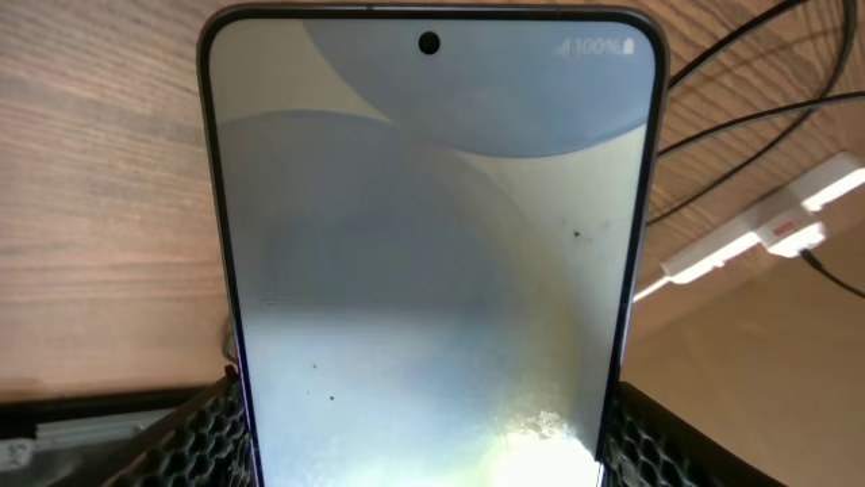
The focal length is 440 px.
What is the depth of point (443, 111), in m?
0.07
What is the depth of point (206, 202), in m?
0.22
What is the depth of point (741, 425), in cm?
79.0
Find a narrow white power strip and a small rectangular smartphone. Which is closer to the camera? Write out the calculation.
Narrow white power strip: at (779, 223), depth: about 44.2 cm
Small rectangular smartphone: at (434, 133), depth: about 7.1 cm
Comparison: 7.1 < 44.2
Closer to the camera: small rectangular smartphone
